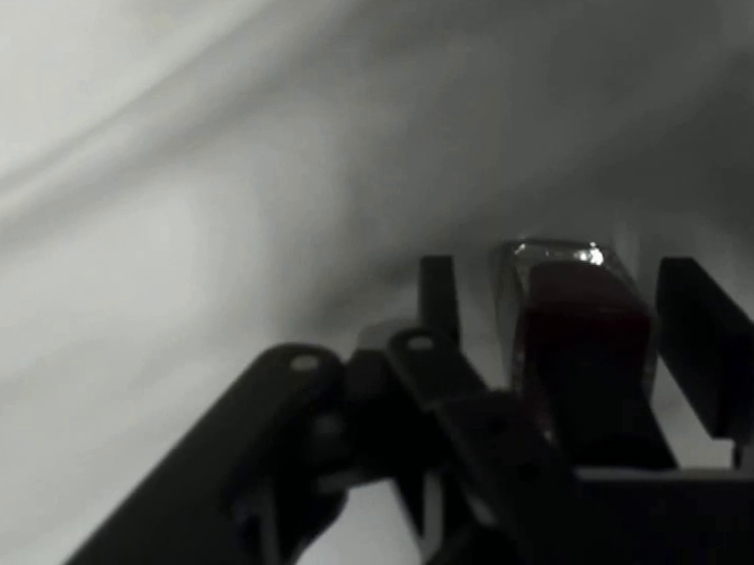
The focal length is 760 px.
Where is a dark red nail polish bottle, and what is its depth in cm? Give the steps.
Location: (588, 311)
Edge pixels: (510, 366), (652, 345)
Size in pixels = √((652 − 510)² + (366 − 345)²) = 144 px
Real size ≈ 2.6 cm
Depth = focal length × real size / size in pixels = 760 × 2.6 / 144 = 13.7 cm
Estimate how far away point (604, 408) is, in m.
0.119
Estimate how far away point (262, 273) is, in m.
0.185
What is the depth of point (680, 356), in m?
0.154
